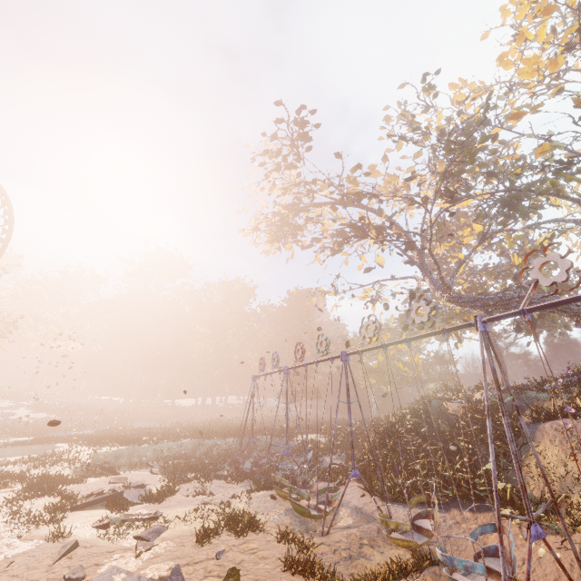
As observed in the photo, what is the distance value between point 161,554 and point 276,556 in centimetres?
347

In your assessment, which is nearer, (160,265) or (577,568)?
(577,568)

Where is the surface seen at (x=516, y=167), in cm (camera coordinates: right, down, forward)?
(1392, -756, 1786)

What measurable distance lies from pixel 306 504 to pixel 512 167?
74.6 feet

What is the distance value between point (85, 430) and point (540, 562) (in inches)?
1849

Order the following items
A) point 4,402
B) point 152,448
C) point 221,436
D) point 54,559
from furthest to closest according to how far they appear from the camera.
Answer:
point 4,402 → point 221,436 → point 152,448 → point 54,559

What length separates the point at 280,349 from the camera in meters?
61.6

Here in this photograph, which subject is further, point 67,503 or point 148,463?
point 148,463

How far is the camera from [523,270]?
6863 millimetres

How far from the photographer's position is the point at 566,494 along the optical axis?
10.3 metres

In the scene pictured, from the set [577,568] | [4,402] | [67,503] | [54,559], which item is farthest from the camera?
[4,402]

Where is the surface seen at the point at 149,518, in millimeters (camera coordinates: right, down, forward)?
(-5448, 8811, 11211)

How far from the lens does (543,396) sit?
15.1m

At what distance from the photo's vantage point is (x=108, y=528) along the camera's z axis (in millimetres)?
10539

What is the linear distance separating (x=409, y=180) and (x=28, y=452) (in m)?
33.9

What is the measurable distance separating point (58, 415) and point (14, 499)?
41.8 metres

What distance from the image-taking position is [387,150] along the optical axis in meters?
18.2

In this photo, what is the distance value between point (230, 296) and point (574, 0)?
69.9m

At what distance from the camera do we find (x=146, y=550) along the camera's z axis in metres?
8.84

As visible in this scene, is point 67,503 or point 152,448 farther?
point 152,448

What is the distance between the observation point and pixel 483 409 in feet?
49.4

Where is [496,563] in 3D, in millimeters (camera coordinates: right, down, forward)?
(5275, 6999, 7453)

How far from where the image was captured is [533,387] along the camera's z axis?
16.0 metres
